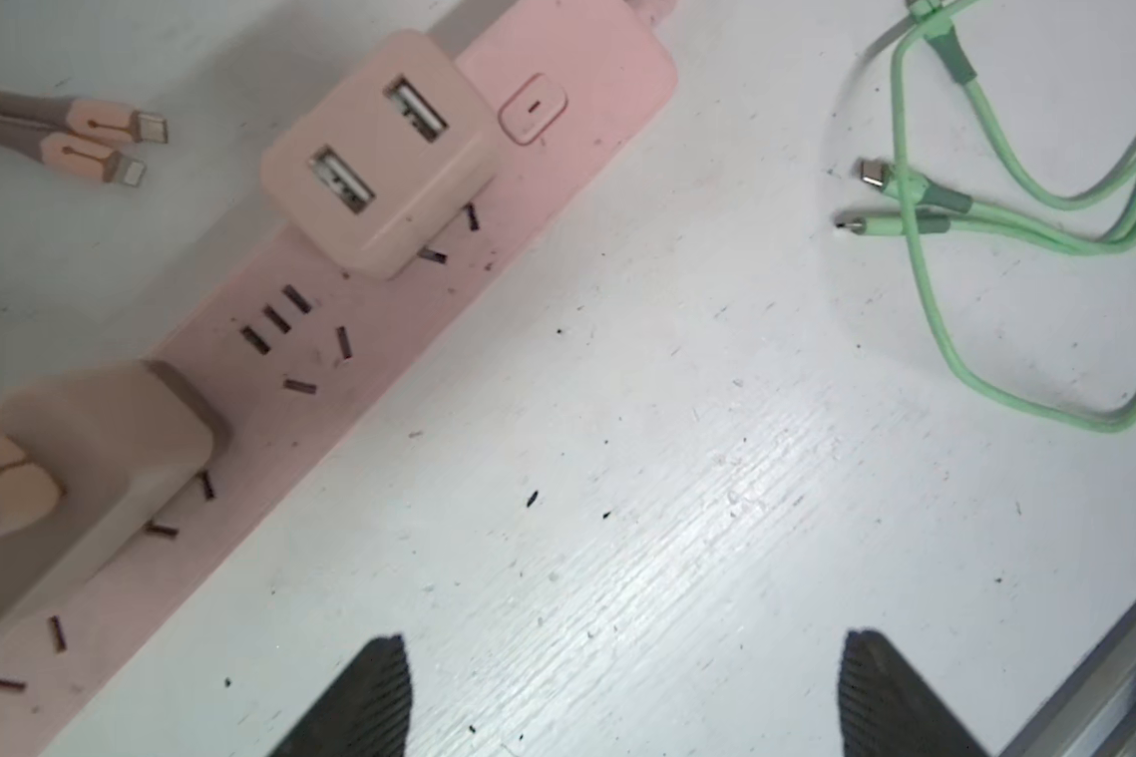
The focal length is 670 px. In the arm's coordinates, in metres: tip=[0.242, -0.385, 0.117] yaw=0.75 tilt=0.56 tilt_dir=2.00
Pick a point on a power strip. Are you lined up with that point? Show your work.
Power strip: pixel (565, 42)
Going straight down, the gripper lands at: (560, 495)
Offset right in the picture ≈ -0.003 m
Offset up in the picture ≈ 0.117 m
Picture right, in the arm's axes = (cos(yaw), sin(yaw)) = (cos(0.75), sin(0.75)) = (0.732, 0.682)
Picture up, in the arm's axes = (-sin(yaw), cos(yaw)) = (-0.682, 0.732)
Move = offset right × picture right + offset up × picture up = -0.003 × (0.732, 0.682) + 0.117 × (-0.682, 0.732) = (-0.082, 0.084) m
Target = tip + move = (0.242, -0.385) + (-0.082, 0.084) = (0.160, -0.301) m
Distance to move = √((-0.082)² + 0.084²) = 0.117 m
Lined up (within 0.02 m)? 0.117 ≥ 0.02, so no
